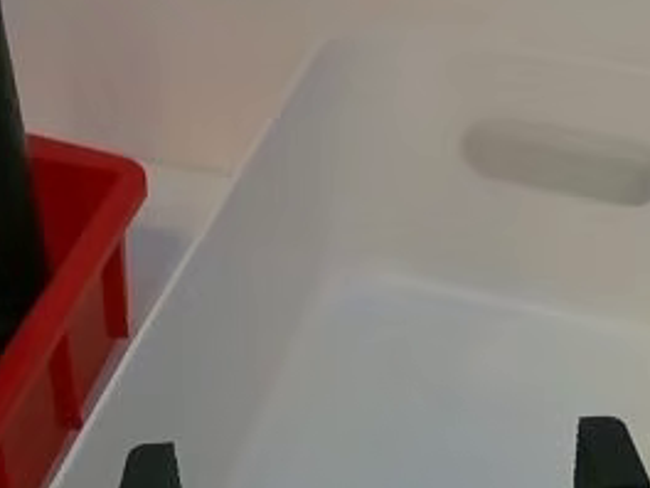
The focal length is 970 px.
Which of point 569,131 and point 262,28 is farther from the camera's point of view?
point 262,28

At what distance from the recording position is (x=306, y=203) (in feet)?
1.182

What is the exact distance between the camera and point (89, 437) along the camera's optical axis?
0.661 ft

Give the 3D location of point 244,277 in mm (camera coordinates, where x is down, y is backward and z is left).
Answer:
(10, -306, 25)

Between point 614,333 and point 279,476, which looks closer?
point 279,476

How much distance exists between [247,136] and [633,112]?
7.44 inches

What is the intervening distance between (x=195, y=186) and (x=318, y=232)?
10.7 cm

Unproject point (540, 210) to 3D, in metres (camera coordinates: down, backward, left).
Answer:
(-0.014, -0.384, -0.086)

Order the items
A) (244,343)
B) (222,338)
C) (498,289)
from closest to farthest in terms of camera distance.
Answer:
(222,338)
(244,343)
(498,289)

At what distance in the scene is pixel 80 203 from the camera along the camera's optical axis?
0.366 meters

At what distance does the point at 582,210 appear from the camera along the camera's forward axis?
1.240ft

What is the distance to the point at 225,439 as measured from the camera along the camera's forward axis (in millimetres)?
323

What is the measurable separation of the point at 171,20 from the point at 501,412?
222mm

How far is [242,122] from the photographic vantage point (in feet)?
1.509

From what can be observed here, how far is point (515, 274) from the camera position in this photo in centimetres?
40.3

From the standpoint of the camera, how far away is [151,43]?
1.452ft

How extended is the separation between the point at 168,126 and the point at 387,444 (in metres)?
0.200

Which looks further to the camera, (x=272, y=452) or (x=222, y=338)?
(x=272, y=452)

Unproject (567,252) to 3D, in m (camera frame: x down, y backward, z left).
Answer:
(0.003, -0.390, -0.098)

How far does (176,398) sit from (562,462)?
15.6cm

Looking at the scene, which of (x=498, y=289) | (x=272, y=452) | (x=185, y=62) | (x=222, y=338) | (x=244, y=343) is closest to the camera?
(x=222, y=338)

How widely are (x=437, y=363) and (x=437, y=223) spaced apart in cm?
5.7

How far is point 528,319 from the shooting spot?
400mm
